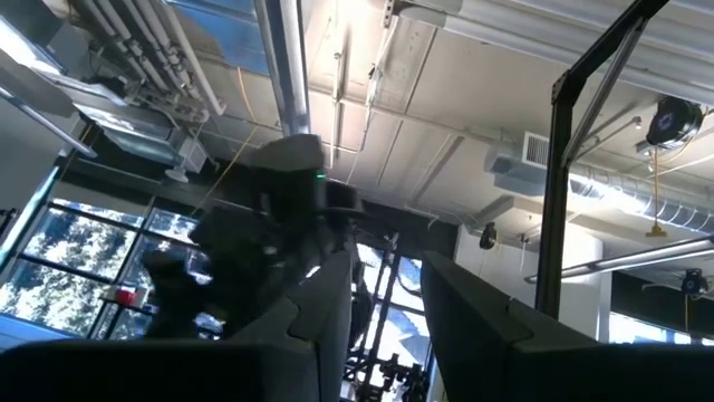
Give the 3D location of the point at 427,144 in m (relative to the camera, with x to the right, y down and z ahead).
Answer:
(0.553, -0.488, 2.927)

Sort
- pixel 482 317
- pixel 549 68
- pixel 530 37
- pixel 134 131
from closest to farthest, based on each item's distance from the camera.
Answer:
pixel 482 317 < pixel 530 37 < pixel 549 68 < pixel 134 131

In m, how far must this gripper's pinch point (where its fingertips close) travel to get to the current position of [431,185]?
3.417

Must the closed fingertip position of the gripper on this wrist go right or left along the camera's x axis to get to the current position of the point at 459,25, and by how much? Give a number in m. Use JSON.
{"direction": "right", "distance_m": 0.426}

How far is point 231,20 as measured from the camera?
209.4cm

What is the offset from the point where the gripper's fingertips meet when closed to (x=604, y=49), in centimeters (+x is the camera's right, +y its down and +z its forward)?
(47.4, -32.6, 59.7)

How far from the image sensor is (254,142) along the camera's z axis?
11.520 feet

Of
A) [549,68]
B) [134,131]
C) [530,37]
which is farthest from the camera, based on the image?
[134,131]

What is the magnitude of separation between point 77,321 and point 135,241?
87.0cm

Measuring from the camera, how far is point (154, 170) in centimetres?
389.4

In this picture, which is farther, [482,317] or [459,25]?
[459,25]

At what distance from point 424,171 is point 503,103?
104.1cm

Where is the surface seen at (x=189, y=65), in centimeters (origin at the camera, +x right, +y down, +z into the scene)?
(-119.1, -97.5, 250.4)

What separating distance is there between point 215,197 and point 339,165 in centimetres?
143.8

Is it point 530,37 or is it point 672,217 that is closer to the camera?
point 530,37

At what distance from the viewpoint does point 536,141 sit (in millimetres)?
2534

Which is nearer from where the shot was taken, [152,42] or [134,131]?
[152,42]

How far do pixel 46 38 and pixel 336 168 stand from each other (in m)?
2.309

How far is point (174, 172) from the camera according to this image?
3.810 m

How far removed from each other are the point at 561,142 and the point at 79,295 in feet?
14.057

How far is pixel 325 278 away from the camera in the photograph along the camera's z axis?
8.4 cm

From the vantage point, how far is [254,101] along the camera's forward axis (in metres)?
2.970

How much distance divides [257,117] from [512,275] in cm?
302.6

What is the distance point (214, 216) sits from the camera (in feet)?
0.886

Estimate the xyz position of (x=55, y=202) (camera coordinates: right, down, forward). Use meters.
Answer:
(-3.189, -0.024, 3.740)

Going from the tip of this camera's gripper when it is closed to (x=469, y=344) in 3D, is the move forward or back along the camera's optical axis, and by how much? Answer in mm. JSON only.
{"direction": "back", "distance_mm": 37}

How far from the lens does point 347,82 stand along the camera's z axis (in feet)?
8.399
